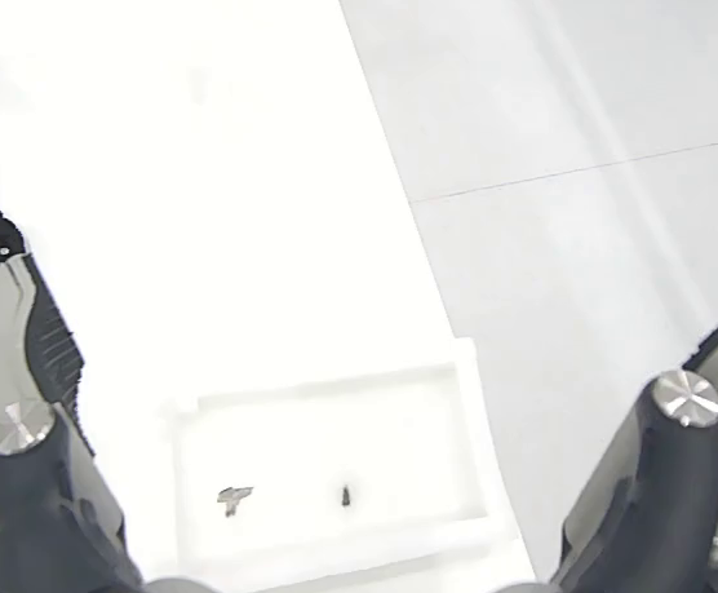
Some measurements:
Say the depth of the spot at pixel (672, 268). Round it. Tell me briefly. Close to 4 ft.
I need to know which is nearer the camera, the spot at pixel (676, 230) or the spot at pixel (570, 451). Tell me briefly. The spot at pixel (570, 451) is closest.
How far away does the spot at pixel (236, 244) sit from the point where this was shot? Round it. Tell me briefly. About 2 ft.
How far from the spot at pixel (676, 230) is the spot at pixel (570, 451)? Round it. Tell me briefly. Looks like 2 ft.
